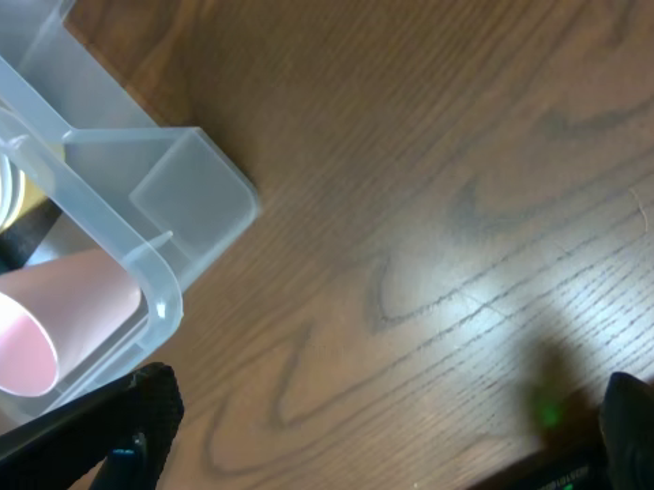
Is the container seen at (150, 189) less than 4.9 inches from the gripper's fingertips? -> nope
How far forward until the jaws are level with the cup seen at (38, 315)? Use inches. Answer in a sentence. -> The fingertips would draw level with the cup seen at (38, 315) after a forward move of 4.7 inches.
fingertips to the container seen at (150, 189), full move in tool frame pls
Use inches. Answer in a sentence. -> The TCP reaches the container seen at (150, 189) after a tool-frame translation of 6.4 inches left, 0.8 inches down and 8.5 inches forward.
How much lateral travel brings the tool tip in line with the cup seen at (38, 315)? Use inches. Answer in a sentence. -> The side-to-side move that centers the gripper on the cup seen at (38, 315) is 7.2 inches left.
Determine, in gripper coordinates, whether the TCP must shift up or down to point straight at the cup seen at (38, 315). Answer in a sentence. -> In the end effector's frame, pointing straight at the cup seen at (38, 315) requires the gripper to move down.
